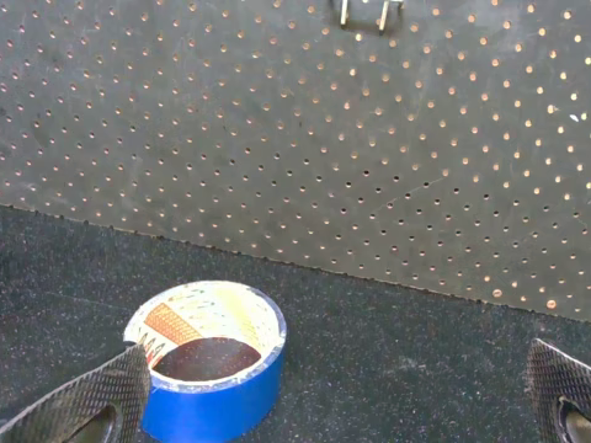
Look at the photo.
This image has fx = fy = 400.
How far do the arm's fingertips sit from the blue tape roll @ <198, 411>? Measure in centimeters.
15.1cm.
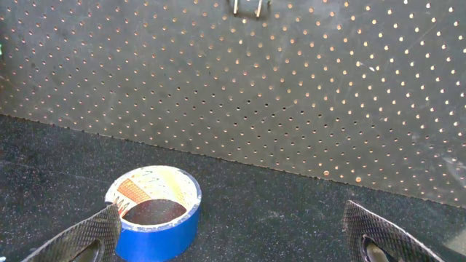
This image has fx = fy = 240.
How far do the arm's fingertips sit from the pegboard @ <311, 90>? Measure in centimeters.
26.4cm.
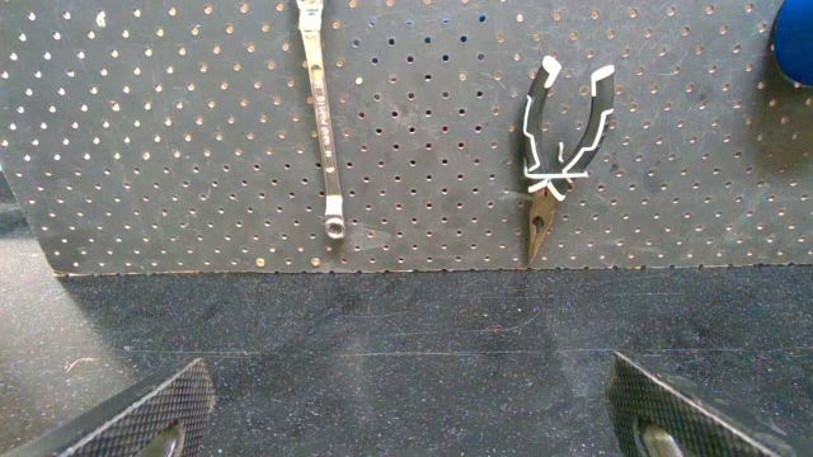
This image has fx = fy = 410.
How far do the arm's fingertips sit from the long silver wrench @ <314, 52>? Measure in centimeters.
24.8cm.
